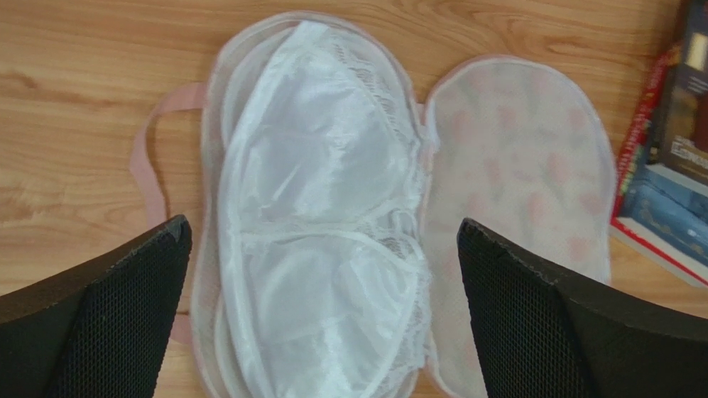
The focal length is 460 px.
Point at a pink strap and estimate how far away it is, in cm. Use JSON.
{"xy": [187, 96], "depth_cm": 35.9}
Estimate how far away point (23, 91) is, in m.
0.333
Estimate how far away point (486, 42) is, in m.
0.427
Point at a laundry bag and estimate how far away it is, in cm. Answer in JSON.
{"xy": [351, 171], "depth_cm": 35.2}
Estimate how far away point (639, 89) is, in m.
0.462
